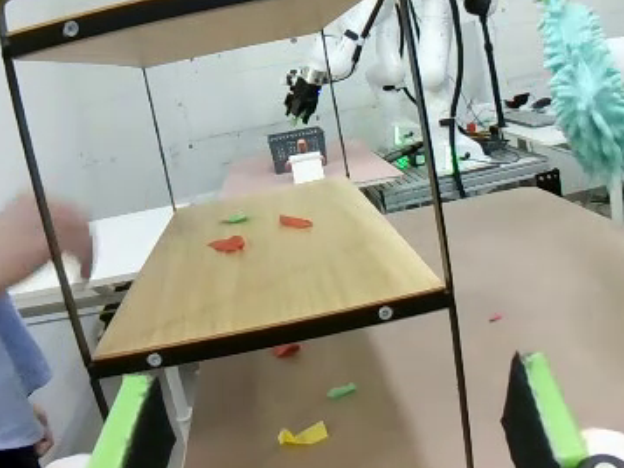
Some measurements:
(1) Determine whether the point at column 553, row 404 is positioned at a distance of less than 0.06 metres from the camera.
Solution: No.
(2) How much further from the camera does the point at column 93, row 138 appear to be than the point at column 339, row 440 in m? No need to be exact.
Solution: 2.96 metres.
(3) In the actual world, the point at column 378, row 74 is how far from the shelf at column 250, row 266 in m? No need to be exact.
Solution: 2.62 metres.
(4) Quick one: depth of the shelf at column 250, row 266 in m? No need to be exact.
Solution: 0.44 metres.
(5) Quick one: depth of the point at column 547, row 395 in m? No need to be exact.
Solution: 0.12 metres.
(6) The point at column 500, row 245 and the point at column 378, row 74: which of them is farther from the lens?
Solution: The point at column 378, row 74.
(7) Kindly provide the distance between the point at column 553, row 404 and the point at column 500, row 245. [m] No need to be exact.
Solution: 0.79 metres.
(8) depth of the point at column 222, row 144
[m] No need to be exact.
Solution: 3.59 metres.
